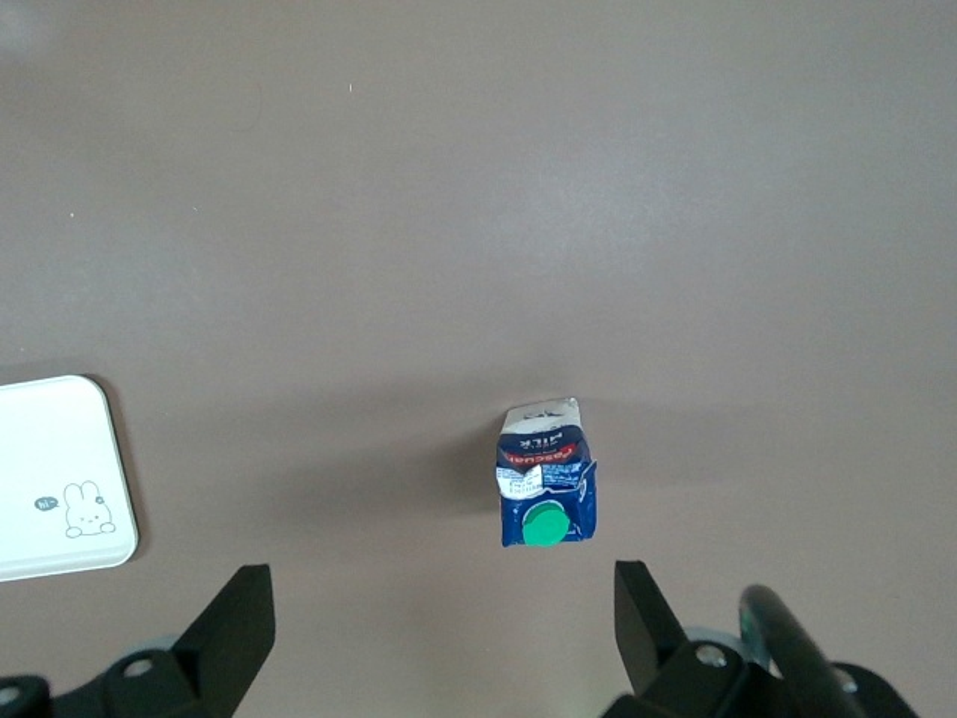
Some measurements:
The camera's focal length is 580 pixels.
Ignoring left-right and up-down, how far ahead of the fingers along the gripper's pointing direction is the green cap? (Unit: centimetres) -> 23.6
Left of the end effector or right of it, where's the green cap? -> right
